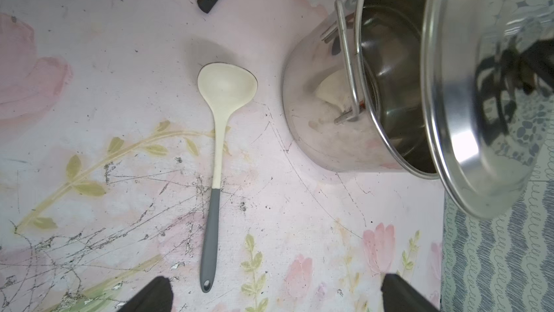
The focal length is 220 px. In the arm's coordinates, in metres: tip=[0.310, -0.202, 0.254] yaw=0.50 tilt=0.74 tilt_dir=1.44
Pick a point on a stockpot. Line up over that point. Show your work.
Stockpot: at (316, 140)
Where the gripper would land: (194, 219)
Error right in the picture ≈ 0.156 m
Error up in the picture ≈ 0.104 m
Picture right, in the arm's axes = (cos(yaw), sin(yaw)) = (cos(0.50), sin(0.50)) = (0.878, 0.479)
Picture up, in the arm's axes = (-sin(yaw), cos(yaw)) = (-0.479, 0.878)
Move = error right · picture right + error up · picture up = 0.156 · (0.878, 0.479) + 0.104 · (-0.479, 0.878) = (0.087, 0.166) m
Target = tip + move = (0.310, -0.202) + (0.087, 0.166) = (0.397, -0.036) m
Distance to move = √(0.087² + 0.166²) = 0.187 m
Lined up to begin with (within 0.02 m)? 0.187 ≥ 0.02, so no
